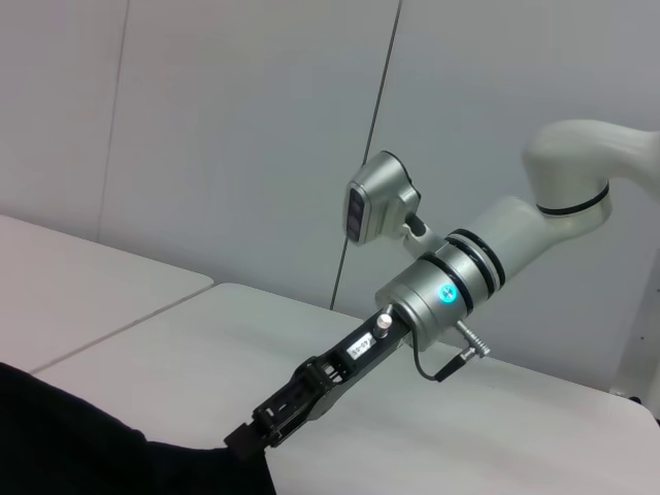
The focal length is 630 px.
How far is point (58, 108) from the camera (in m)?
0.937
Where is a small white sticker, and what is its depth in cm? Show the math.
Position in the image: (361, 345)
Edge pixels: (350, 355), (372, 336)
Span in pixels = √((372 - 350)² + (355 - 336)²) = 29 px
Physical span ≈ 2.1 cm
Distance from the camera = focal length · physical span / span in pixels = 630 · 2.1 / 29 = 45.6 cm
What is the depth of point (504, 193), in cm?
82.8
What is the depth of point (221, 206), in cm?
91.7
